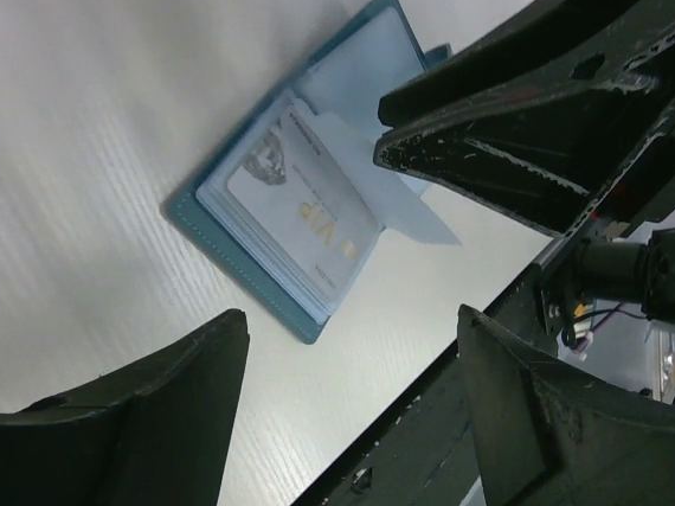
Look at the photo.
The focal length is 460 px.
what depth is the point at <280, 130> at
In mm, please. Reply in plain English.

The camera sees the point at <280, 130> at a depth of 209 millimetres.

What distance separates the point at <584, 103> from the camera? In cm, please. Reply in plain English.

From the lens, the point at <584, 103> is about 14.5 centimetres away.

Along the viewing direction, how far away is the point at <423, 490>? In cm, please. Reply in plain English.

The depth of the point at <423, 490> is 32.6 centimetres.

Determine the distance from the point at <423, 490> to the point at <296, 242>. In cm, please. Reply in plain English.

In the real scene, the point at <423, 490> and the point at <296, 242> are separated by 21.9 centimetres, point to point.

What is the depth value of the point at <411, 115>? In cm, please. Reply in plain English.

From the viewpoint of this photo, the point at <411, 115> is 19.4 centimetres away.

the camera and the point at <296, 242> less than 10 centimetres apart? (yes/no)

no

